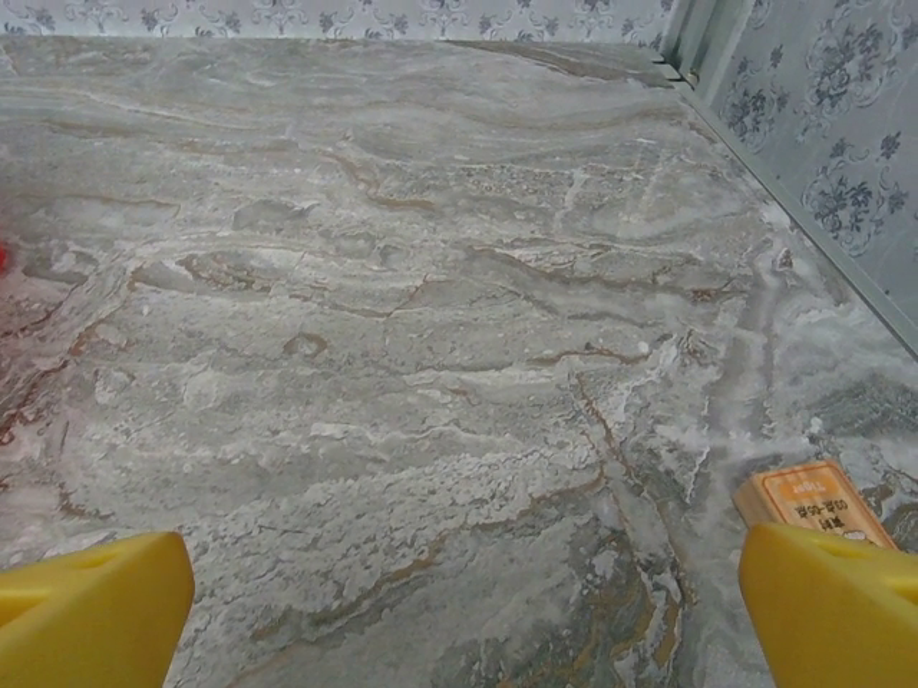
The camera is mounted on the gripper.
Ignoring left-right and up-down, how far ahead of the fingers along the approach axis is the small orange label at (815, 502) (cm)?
5.4 cm
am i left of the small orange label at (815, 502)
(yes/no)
yes
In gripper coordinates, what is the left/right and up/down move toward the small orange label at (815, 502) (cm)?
10.0 cm to the right and 3.6 cm down
